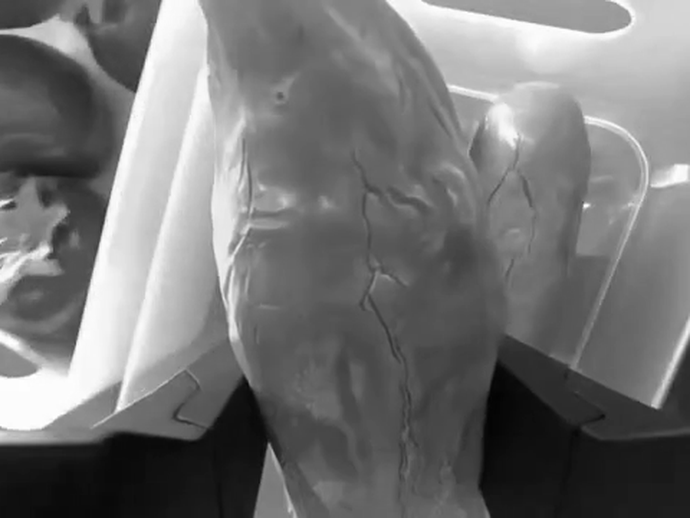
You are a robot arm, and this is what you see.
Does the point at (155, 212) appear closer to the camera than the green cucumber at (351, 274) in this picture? No.
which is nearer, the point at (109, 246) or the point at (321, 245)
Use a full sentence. The nearer to the camera, of the point at (109, 246) and the point at (321, 245), is the point at (321, 245).
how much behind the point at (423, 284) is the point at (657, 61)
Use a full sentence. How much farther the point at (657, 61) is than the point at (423, 284) from the camera: 9.7 centimeters.
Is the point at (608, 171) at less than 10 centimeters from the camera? No.
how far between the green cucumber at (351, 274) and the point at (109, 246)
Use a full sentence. The direct distance between the green cucumber at (351, 274) and the point at (109, 246) works out to 10.5 centimeters.
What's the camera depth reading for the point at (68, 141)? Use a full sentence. The point at (68, 141) sits 18.7 centimeters from the camera.
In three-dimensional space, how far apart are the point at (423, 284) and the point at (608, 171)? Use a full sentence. Measured point to point, the point at (423, 284) and the point at (608, 171) are 13.5 centimeters apart.
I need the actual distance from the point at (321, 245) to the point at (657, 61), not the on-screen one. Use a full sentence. The 3D distance between the point at (321, 245) and the point at (657, 61) comes to 16.5 centimeters.
